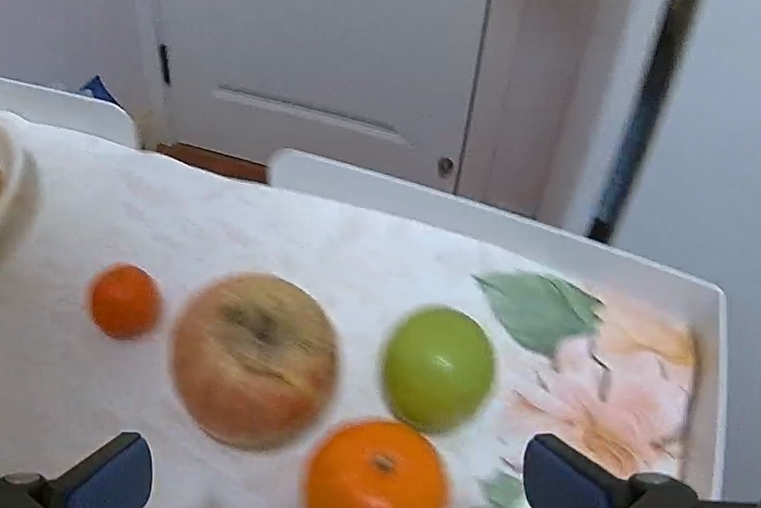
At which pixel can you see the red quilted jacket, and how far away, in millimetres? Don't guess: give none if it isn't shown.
none
